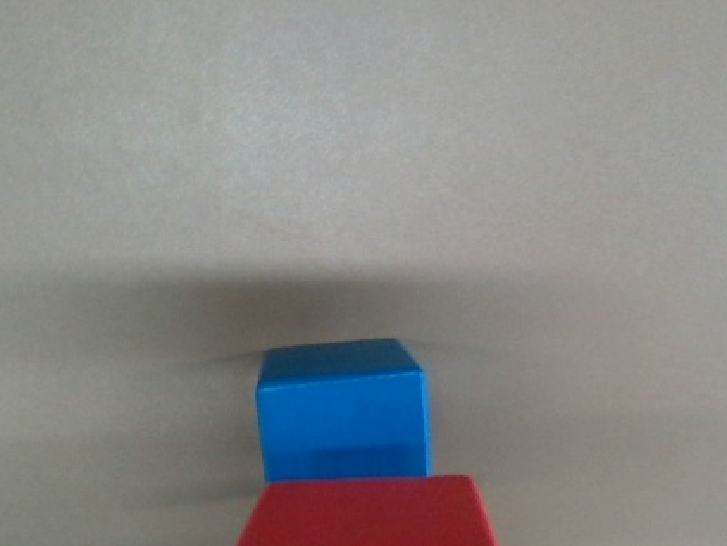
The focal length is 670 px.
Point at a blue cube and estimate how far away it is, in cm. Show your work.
Pixel: (341, 409)
Opposite edges: (257, 413), (428, 407)
Size in the image = √((428 - 257)² + (413 - 407)²) = 171 px
True size ≈ 4.9 cm
Depth = focal length × true size / size in the image = 670 × 4.9 / 171 = 19.2 cm
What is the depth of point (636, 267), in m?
0.253
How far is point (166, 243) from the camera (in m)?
0.221
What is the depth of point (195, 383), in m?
0.233
